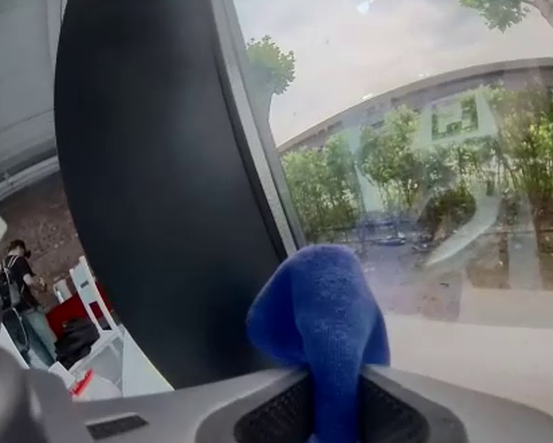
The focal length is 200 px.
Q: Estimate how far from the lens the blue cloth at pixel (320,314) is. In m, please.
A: The estimated depth of the blue cloth at pixel (320,314) from the camera is 0.086 m.
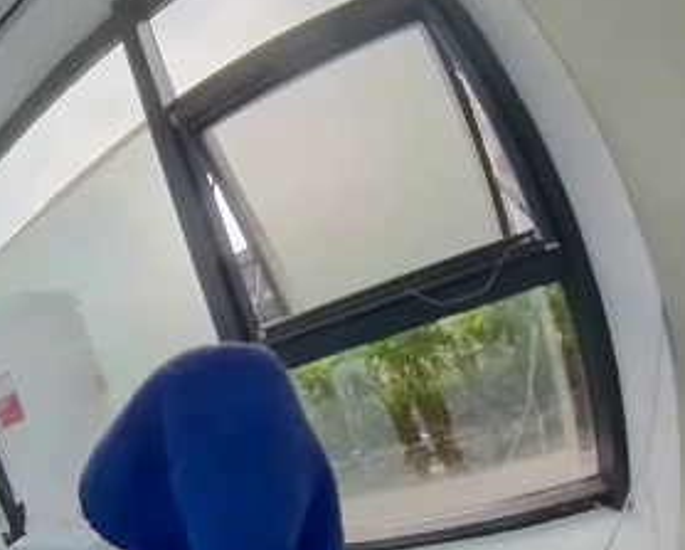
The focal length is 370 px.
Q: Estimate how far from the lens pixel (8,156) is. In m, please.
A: The estimated depth of pixel (8,156) from the camera is 1.357 m.
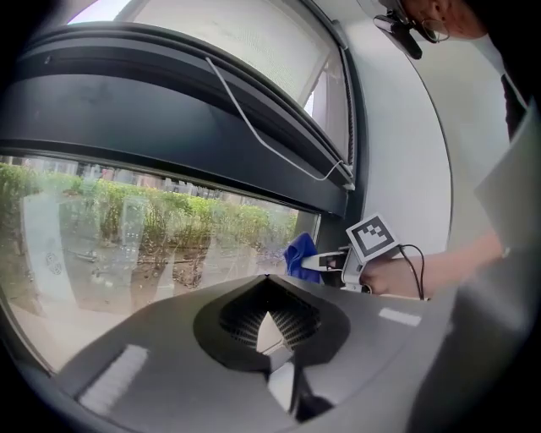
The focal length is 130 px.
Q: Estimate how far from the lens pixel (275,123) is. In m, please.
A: The estimated depth of pixel (275,123) from the camera is 0.125 m.
